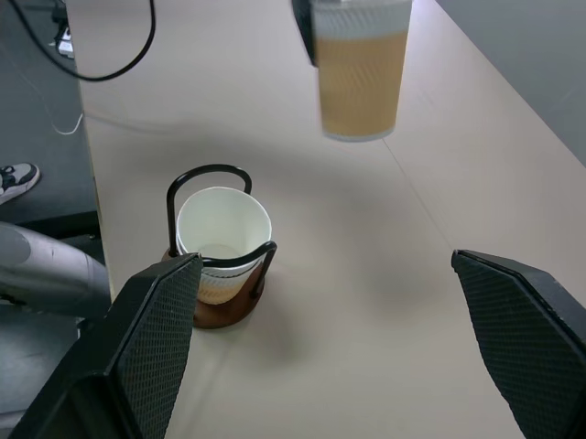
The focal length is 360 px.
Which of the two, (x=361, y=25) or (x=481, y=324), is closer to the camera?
(x=481, y=324)

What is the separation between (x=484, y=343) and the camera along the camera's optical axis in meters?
0.09

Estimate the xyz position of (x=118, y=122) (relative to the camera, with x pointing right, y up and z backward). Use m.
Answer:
(-0.201, 0.117, -0.426)

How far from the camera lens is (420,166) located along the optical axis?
521 mm

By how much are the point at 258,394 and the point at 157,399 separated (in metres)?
0.28

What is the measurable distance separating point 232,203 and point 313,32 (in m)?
0.14

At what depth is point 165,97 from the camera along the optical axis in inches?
18.12

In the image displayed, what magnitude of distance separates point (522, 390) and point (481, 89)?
0.73m

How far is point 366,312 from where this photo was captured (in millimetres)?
387

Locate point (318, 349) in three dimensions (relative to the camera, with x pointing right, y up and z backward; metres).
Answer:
(0.030, -0.127, -0.354)

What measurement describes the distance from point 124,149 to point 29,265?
0.20 metres

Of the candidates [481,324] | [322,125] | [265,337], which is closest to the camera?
[481,324]

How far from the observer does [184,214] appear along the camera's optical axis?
27.2 cm

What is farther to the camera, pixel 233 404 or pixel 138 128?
pixel 138 128

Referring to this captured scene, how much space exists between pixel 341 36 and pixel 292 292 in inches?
9.70

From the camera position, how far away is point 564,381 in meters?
0.06

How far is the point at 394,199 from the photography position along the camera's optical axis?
0.48 m

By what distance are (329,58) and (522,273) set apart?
0.639 feet

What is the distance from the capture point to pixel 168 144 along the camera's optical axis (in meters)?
0.43

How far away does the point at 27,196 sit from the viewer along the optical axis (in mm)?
1124

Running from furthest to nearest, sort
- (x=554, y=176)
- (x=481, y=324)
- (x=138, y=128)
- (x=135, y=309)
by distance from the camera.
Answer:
(x=554, y=176) → (x=138, y=128) → (x=481, y=324) → (x=135, y=309)

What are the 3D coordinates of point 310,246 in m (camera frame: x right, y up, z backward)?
(0.026, -0.030, -0.408)

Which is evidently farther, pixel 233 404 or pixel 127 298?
pixel 233 404
